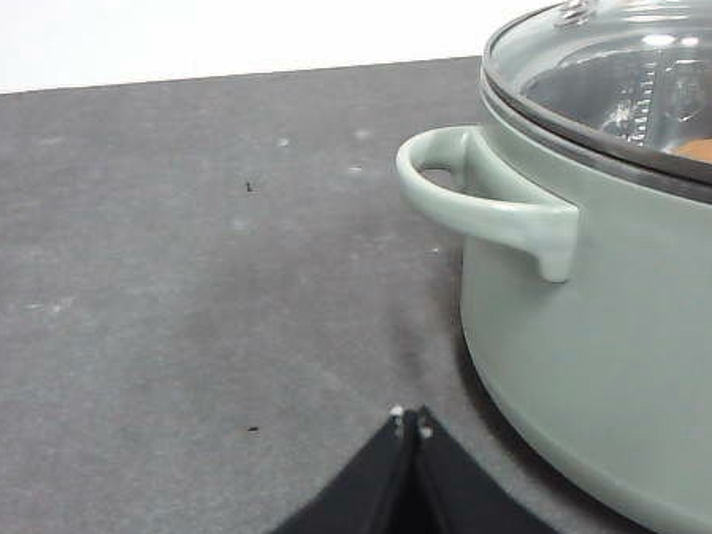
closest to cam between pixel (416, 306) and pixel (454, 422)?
pixel (454, 422)
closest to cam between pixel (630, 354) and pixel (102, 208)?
pixel (630, 354)
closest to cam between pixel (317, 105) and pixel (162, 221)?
pixel (162, 221)
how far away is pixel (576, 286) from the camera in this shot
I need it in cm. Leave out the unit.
20.6
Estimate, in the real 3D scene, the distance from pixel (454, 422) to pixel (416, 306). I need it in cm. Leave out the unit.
8.8
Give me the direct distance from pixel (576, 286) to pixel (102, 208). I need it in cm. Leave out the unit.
37.8
